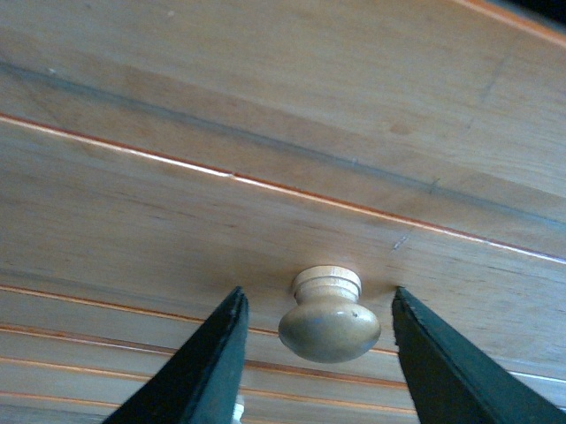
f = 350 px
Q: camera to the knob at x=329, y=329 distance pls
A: Roughly 82 mm.
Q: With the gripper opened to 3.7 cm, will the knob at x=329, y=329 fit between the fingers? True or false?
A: true
